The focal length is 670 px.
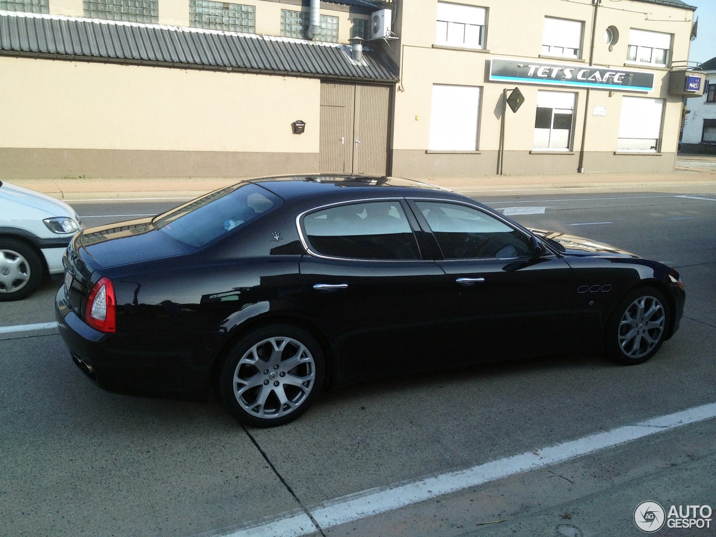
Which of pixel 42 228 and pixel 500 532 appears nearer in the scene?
pixel 500 532

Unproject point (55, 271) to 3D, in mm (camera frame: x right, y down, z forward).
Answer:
(-3111, 32, 6852)

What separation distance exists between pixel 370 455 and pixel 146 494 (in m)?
1.28

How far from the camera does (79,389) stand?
4.65 metres

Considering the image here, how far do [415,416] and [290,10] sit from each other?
63.2 ft

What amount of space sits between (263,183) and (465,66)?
20.6m

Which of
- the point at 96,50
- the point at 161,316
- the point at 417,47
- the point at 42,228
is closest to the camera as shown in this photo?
the point at 161,316

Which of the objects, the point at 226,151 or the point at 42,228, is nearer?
the point at 42,228

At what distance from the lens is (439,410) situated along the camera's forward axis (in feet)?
15.0

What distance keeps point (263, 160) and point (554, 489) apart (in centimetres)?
1850

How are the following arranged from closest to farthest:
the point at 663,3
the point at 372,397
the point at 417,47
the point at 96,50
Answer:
1. the point at 372,397
2. the point at 96,50
3. the point at 417,47
4. the point at 663,3

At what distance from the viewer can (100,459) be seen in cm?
379

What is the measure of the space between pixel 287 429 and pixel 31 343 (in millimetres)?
2556

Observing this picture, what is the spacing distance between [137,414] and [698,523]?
3.35 metres

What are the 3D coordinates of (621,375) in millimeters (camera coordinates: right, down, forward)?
(2119, 856, 5352)

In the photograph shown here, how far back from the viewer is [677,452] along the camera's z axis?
408 centimetres

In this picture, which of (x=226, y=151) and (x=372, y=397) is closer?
(x=372, y=397)

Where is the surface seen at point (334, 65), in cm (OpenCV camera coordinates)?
(-75, -658, 2155)

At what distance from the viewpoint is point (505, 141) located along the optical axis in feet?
82.7

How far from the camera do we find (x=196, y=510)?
11.0 feet

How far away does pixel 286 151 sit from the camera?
2134cm

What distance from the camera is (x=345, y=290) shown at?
169 inches

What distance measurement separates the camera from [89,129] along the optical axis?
730 inches
